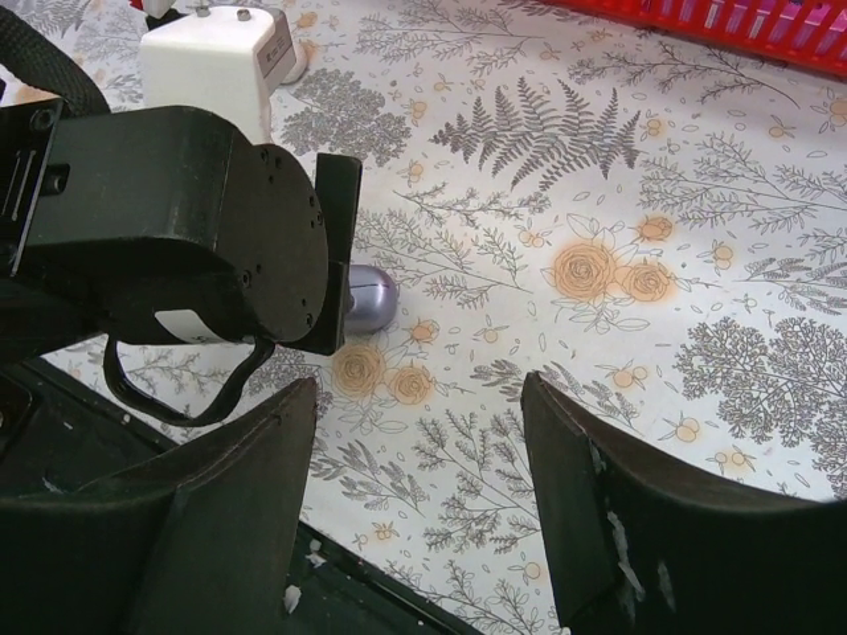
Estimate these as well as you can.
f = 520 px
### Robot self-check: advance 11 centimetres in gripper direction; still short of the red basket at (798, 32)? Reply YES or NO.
YES

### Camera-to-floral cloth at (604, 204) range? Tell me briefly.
Depth: 36.5 centimetres.

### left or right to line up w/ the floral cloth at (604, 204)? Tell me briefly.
Right, that's it.

